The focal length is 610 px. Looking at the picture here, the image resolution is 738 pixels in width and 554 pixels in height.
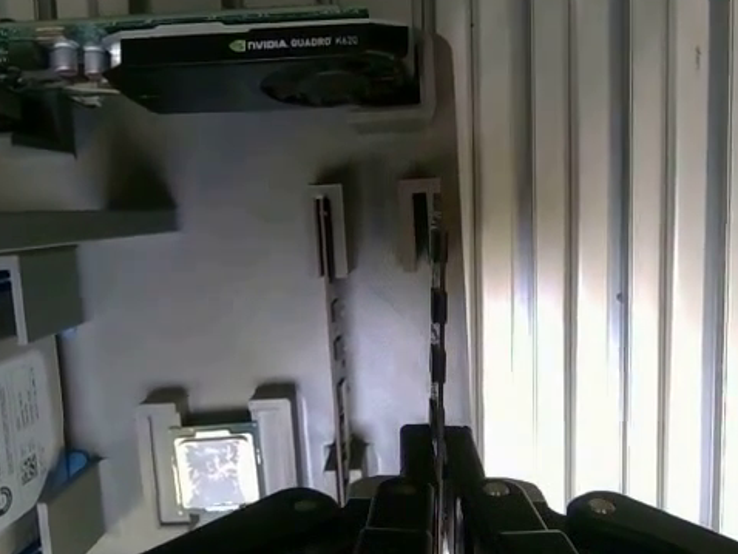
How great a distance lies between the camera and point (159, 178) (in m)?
0.249

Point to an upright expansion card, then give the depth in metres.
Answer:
(272, 64), 0.172 metres

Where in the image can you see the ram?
(439, 326)

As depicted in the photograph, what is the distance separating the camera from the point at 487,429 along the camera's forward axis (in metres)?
0.259

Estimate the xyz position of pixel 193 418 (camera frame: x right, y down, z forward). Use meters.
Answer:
(-0.074, 0.060, 0.262)

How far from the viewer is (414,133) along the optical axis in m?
0.241

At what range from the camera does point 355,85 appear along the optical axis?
0.653 ft

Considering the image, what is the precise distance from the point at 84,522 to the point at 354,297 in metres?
0.144

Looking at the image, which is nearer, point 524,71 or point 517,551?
point 517,551

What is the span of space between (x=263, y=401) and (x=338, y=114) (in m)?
0.119

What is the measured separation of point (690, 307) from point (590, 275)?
0.146 ft

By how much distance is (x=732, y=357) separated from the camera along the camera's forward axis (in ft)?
0.820

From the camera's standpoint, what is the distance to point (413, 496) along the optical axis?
115 mm

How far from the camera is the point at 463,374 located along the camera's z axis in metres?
0.255

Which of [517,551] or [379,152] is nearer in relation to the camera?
[517,551]

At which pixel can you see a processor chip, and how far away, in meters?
(216, 468), 0.252 meters

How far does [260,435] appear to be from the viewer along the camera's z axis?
0.251 metres

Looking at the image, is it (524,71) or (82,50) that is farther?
(524,71)

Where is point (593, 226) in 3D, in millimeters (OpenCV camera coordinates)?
(92, -21, 245)

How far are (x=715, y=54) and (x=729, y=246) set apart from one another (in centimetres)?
7.8
